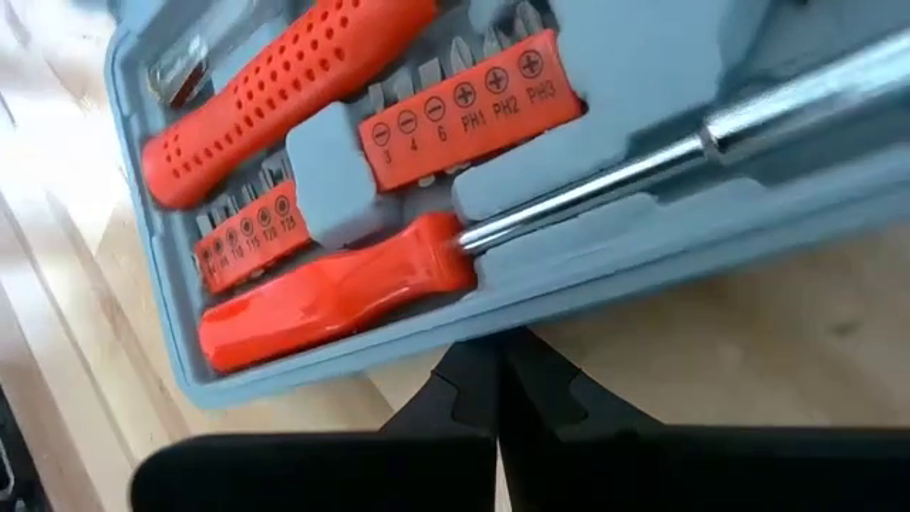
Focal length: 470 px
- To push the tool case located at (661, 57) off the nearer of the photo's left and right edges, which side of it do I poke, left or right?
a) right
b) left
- b
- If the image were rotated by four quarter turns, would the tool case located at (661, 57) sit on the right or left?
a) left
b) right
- b
